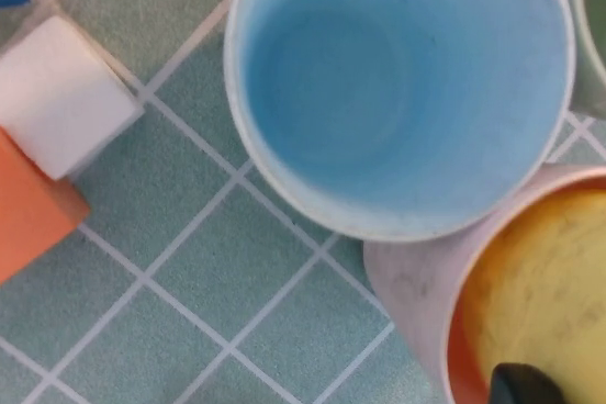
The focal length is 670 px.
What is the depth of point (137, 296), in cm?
23.4
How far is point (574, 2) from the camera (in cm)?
14.8
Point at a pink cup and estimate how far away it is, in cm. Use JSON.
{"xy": [413, 279], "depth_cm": 16.8}
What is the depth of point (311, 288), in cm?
24.3
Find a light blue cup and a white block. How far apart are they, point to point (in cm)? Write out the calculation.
Light blue cup: at (396, 99), depth ≈ 22.2 cm
White block: at (56, 92), depth ≈ 19.0 cm
Difference in the image plane ≈ 10.1 cm
Depth difference = 22.2 - 19.0 = 3.2 cm
Straight-line distance = sqrt(difference in the image plane^2 + depth difference^2) = sqrt(10.1^2 + 3.2^2) = 10.6 cm
